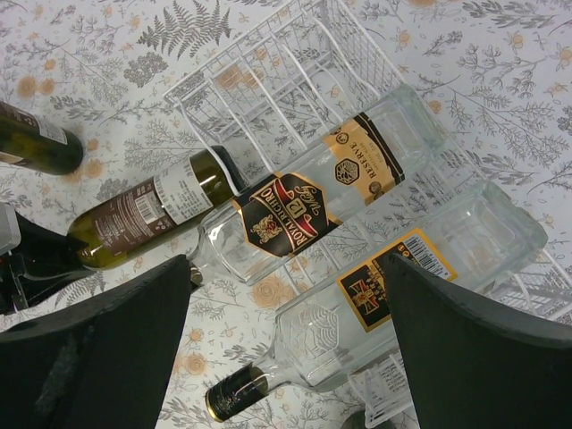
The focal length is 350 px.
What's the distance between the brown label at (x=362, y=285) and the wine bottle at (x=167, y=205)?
The actual distance between the brown label at (x=362, y=285) and the wine bottle at (x=167, y=205) is close to 22.5 cm.
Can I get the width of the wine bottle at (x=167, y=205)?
Measured across, the wine bottle at (x=167, y=205) comes to 6.8 cm.
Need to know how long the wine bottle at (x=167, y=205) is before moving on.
Physically, the wine bottle at (x=167, y=205) is about 18.8 cm in length.
